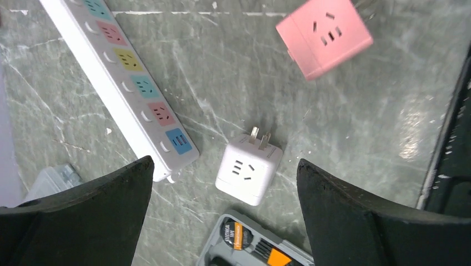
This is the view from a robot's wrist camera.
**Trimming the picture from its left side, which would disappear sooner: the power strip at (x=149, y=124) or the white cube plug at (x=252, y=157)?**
the power strip

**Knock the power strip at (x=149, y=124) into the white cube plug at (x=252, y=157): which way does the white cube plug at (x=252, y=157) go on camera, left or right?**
right

